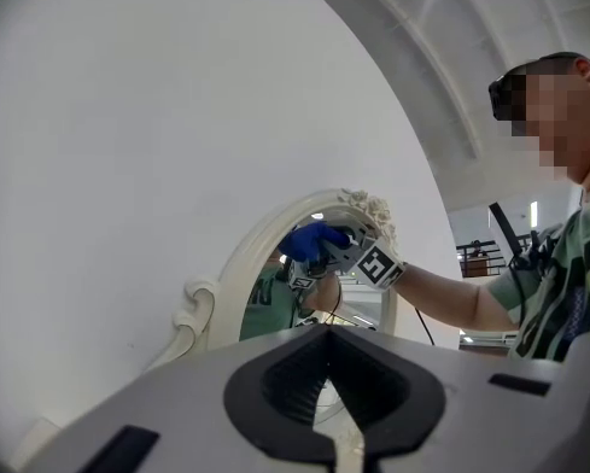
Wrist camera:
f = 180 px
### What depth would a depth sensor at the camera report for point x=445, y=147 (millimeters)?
about 3410 millimetres

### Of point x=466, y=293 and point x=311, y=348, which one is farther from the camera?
point x=466, y=293

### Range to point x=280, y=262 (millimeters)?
about 382 millimetres

